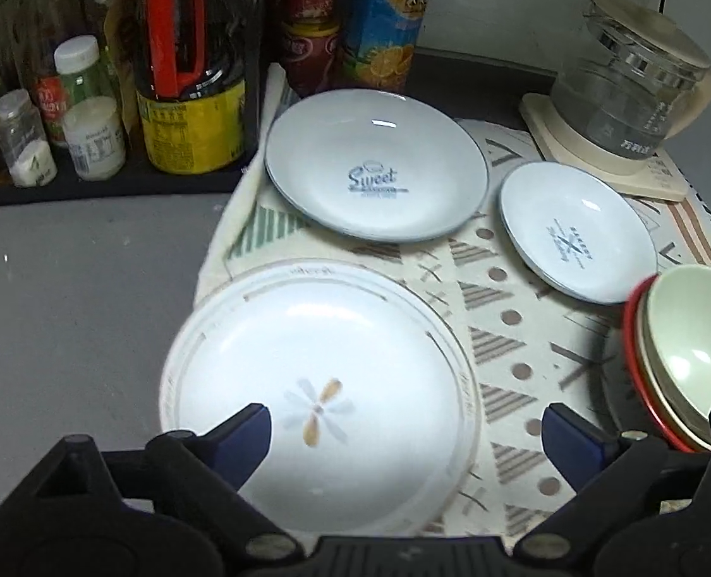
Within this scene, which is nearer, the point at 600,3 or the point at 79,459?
the point at 79,459

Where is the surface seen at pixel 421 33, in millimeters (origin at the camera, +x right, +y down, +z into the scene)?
(71, -303, 496)

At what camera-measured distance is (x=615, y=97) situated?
393 mm

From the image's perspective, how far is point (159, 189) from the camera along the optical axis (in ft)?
1.259

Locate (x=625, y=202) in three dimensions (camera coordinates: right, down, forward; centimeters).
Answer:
(27.6, -9.1, 42.4)

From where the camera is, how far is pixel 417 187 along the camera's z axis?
16.82 inches

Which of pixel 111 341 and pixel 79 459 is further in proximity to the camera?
pixel 111 341

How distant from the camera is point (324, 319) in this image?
1.070 ft

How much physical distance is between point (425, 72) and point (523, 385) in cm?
37.6

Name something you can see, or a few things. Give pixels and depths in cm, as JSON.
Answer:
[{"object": "patterned cloth", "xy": [509, 331], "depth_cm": 35.4}, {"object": "red-rimmed bowl", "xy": [638, 376], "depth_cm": 25.6}, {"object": "black rack", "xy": [161, 182], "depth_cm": 37.8}, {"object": "smaller pale blue plate", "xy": [579, 233], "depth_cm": 42.4}]

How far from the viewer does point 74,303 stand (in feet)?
1.063

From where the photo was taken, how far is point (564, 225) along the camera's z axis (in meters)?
0.426

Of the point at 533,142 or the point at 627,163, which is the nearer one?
the point at 627,163

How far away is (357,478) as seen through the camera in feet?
0.894

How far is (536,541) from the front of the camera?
5.7cm

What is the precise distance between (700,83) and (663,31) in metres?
0.113

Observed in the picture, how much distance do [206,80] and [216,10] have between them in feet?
0.178

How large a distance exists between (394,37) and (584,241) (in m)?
0.273
